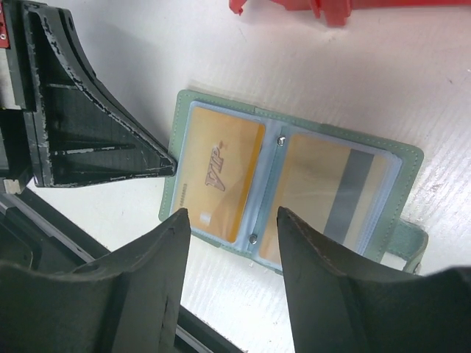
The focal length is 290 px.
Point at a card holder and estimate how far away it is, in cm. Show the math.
Location: (274, 157)
Endpoints: (177, 167), (416, 227)
Apparent span = sqrt((416 - 177)^2 + (227 - 167)^2) = 246 px
Real span: about 16.5 cm
Distance from the camera = focal length * real span / apparent span = 290 * 16.5 / 246 = 19.5 cm
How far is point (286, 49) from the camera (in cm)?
18.2
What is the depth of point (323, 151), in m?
0.178
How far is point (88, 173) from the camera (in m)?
0.195
